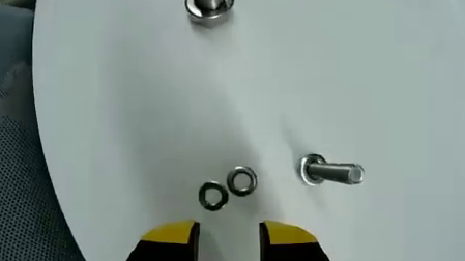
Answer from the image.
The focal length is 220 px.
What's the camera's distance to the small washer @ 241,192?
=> In camera coordinates, the small washer @ 241,192 has a depth of 135 millimetres.
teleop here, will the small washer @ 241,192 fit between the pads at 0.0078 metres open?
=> Nope
